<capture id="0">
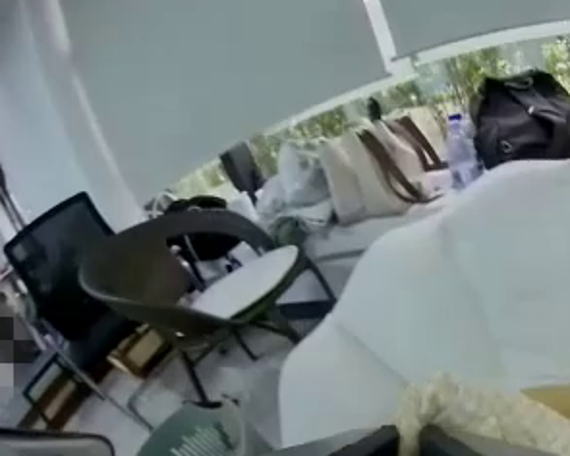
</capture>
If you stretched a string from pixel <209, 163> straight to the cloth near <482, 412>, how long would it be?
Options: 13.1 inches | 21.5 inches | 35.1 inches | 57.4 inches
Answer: 57.4 inches
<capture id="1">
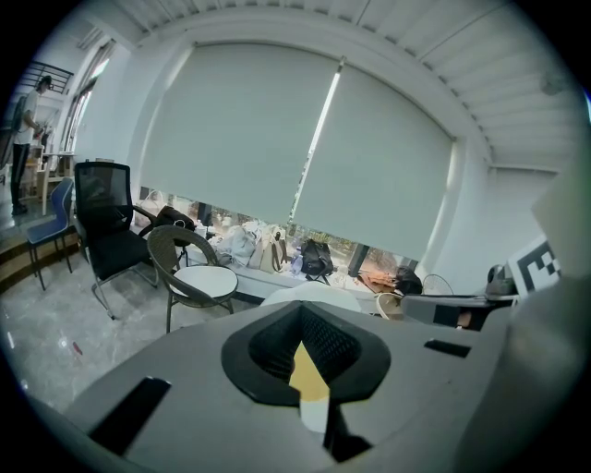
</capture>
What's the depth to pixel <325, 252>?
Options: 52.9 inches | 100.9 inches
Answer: 52.9 inches
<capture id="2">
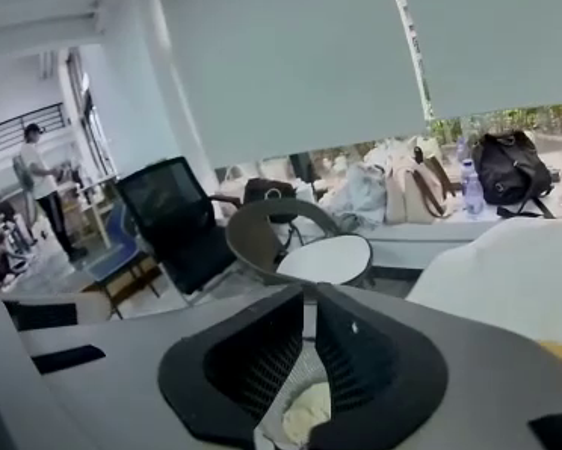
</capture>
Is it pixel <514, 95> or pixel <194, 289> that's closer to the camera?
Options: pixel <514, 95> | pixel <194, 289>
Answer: pixel <514, 95>
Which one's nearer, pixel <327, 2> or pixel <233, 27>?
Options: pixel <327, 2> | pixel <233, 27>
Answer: pixel <327, 2>
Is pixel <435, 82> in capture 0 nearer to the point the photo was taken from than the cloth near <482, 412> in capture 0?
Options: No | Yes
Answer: No
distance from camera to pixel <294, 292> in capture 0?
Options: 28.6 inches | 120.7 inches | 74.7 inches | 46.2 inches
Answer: 46.2 inches
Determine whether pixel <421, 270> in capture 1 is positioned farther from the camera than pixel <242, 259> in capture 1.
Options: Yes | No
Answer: Yes
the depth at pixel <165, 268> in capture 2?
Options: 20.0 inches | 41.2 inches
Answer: 41.2 inches
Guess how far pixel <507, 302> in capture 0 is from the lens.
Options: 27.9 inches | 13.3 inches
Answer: 13.3 inches
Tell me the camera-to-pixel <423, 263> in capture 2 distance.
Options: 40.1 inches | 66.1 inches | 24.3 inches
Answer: 40.1 inches
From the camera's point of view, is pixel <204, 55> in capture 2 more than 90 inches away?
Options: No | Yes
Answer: No
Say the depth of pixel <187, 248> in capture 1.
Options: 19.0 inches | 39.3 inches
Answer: 39.3 inches
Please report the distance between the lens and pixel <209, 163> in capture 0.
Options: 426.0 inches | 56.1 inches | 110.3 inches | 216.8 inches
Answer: 56.1 inches
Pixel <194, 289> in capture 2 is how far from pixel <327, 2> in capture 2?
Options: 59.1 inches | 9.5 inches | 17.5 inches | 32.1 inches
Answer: 59.1 inches
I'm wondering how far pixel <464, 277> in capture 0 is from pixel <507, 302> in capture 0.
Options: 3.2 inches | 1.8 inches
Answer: 3.2 inches
